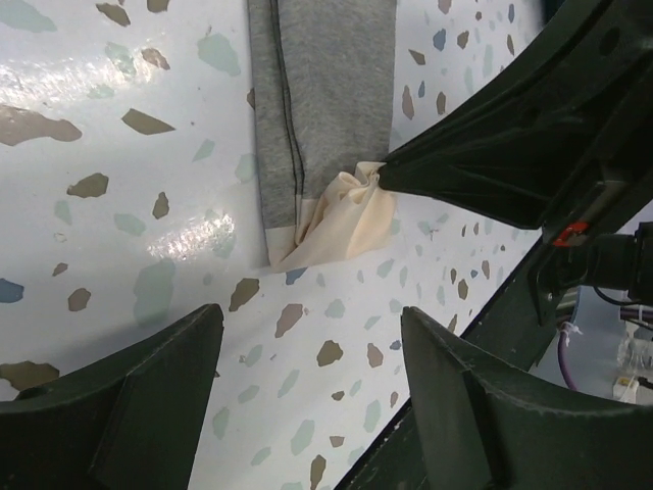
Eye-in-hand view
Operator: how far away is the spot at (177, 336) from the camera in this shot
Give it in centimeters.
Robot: 10.7 centimeters
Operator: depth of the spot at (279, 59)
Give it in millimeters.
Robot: 182 millimeters
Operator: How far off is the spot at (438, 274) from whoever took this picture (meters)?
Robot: 0.296 meters
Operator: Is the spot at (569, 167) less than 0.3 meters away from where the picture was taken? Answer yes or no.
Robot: Yes
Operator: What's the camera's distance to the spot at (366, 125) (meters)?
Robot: 0.209 meters
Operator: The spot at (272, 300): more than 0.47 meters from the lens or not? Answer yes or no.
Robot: No
